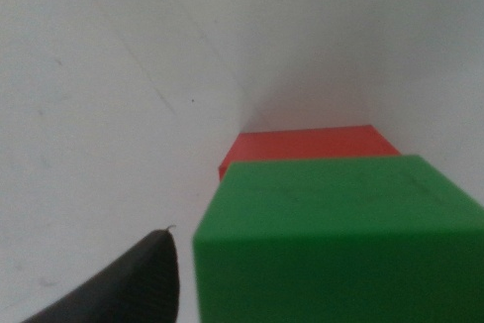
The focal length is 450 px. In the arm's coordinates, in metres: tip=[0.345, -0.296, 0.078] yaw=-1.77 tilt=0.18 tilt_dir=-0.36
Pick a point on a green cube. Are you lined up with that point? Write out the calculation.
Green cube: at (345, 240)
Going straight down, the gripper lands at: (308, 189)
Error right in the picture ≈ 0.003 m
Error up in the picture ≈ 0.020 m, ignoring height (the point only appears below the landing spot because of the viewpoint)
Picture right, in the arm's axes = (cos(yaw), sin(yaw)) = (cos(-1.77), sin(-1.77)) = (-0.198, -0.980)
Picture up, in the arm's axes = (-sin(yaw), cos(yaw)) = (0.980, -0.198)
Move = error right × picture right + error up × picture up = 0.003 × (-0.198, -0.980) + 0.020 × (0.980, -0.198) = (0.019, -0.007) m
Target = tip + move = (0.345, -0.296) + (0.019, -0.007) = (0.364, -0.303) m
Distance to move = √(0.019² + (-0.007)²) = 0.02025 m
Lined up (within 0.02 m)? 0.02025 ≥ 0.02, so no
